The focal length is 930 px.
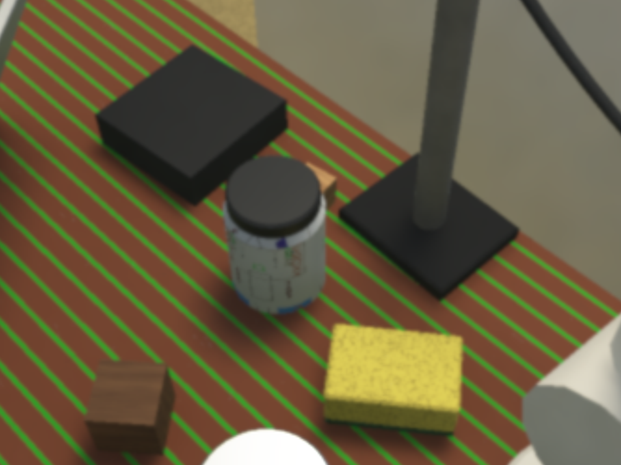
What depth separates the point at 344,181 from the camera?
0.75 m

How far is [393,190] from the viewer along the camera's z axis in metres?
0.72

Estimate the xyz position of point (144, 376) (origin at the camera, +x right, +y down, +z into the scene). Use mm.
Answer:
(-105, 91, 595)

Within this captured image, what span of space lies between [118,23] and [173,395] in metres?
0.40

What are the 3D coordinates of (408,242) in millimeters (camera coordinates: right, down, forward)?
(73, 8, 694)

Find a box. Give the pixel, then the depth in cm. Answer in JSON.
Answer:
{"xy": [192, 123], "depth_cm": 74.5}

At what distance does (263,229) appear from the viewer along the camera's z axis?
597 millimetres

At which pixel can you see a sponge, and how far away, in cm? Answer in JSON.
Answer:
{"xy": [393, 380], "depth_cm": 59.6}

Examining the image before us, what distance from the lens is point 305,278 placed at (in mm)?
644

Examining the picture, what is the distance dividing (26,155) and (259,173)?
0.25 metres

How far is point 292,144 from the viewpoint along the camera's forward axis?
2.552ft

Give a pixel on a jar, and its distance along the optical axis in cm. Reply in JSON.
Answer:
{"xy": [276, 233], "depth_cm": 59.9}

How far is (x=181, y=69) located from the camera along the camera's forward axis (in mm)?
784

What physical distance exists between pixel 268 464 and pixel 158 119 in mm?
367

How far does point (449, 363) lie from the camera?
603 millimetres

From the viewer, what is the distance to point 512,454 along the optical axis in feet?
1.98
